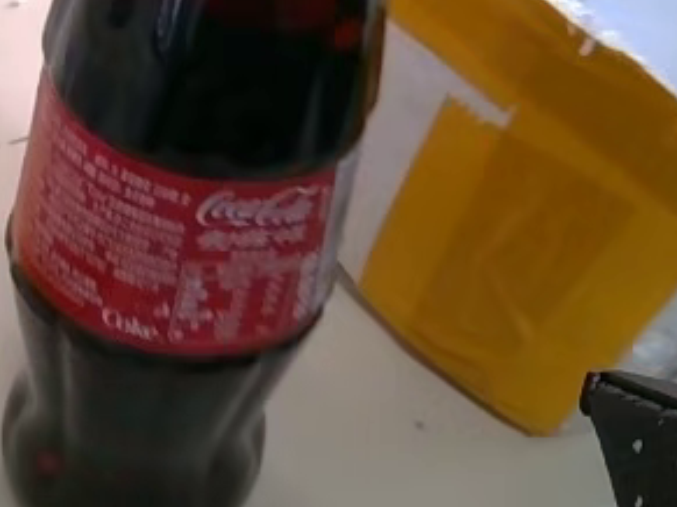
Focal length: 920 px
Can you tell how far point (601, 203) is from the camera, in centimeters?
19.0

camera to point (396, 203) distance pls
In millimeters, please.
225

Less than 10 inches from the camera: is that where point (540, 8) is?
yes

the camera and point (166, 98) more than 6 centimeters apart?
yes

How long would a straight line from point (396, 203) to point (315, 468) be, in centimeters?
6.6

